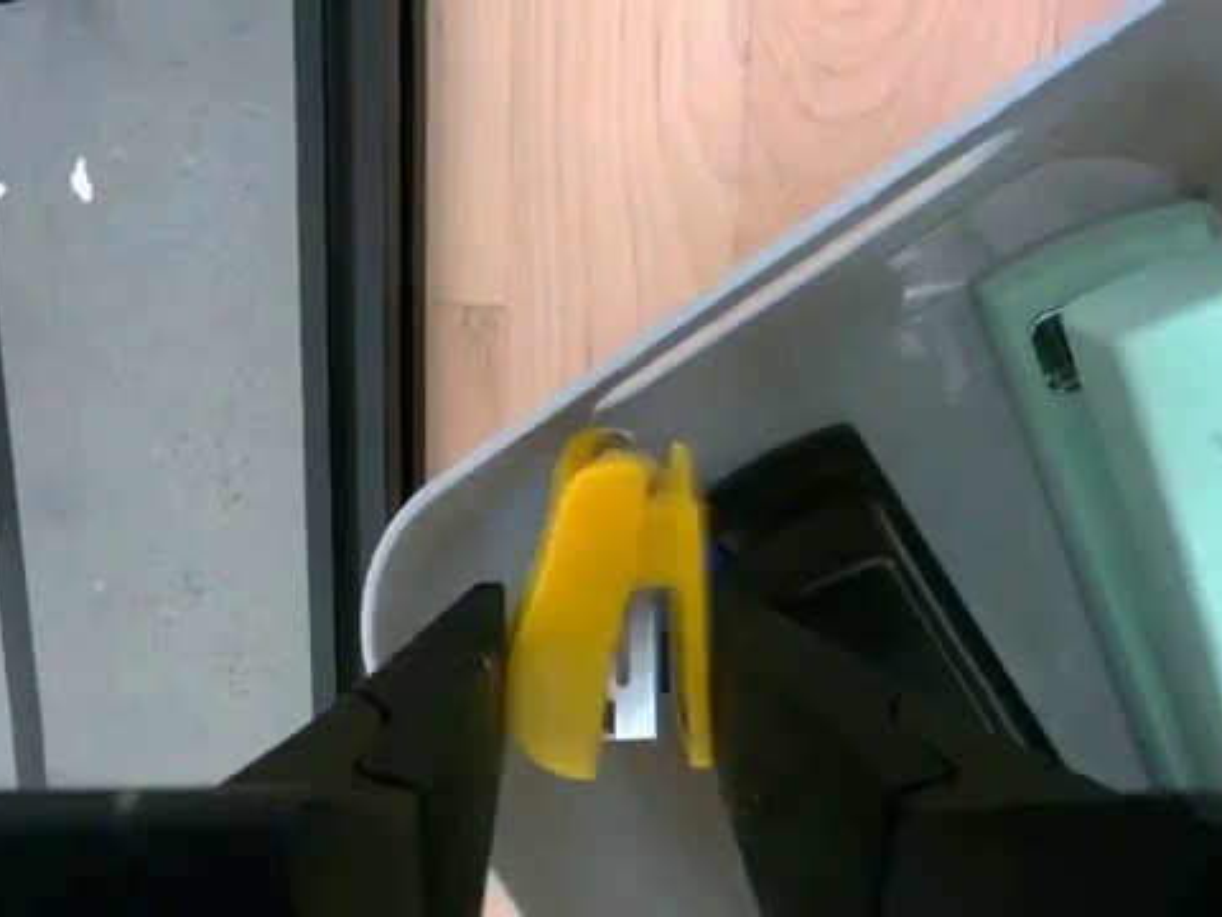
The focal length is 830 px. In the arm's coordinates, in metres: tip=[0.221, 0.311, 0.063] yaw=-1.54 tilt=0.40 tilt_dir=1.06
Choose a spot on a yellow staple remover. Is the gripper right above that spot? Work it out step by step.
Yellow staple remover: pixel (604, 599)
Spot straight below the gripper: (597, 611)
Gap right in the picture ~ 0.006 m
Gap up in the picture ~ 0.007 m
Picture right, in the arm's axes = (cos(yaw), sin(yaw)) = (cos(-1.54), sin(-1.54)) = (0.031, -1.000)
Picture up, in the arm's axes = (-sin(yaw), cos(yaw)) = (1.000, 0.031)
Move = gap right * picture right + gap up * picture up = 0.006 * (0.031, -1.000) + 0.007 * (1.000, 0.031) = (0.007, -0.006) m
Goal = tip + move = (0.221, 0.311) + (0.007, -0.006) = (0.228, 0.305) m
Length of the move = sqrt(0.007**2 + (-0.006)**2) = 0.009 m
Lined up (within 0.02 m)? 0.009 < 0.02, so yes
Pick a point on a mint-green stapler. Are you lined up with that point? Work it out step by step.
Mint-green stapler: pixel (1202, 434)
Spot straight below the gripper: (597, 611)
Gap right in the picture ~ 0.069 m
Gap up in the picture ~ 0.025 m
Picture right, in the arm's axes = (cos(yaw), sin(yaw)) = (cos(-1.54), sin(-1.54)) = (0.031, -1.000)
Picture up, in the arm's axes = (-sin(yaw), cos(yaw)) = (1.000, 0.031)
Move = gap right * picture right + gap up * picture up = 0.069 * (0.031, -1.000) + 0.025 * (1.000, 0.031) = (0.027, -0.068) m
Goal = tip + move = (0.221, 0.311) + (0.027, -0.068) = (0.248, 0.243) m
Length of the move = sqrt(0.027**2 + (-0.068)**2) = 0.073 m
Lined up (within 0.02 m)? 0.073 >= 0.02, so no
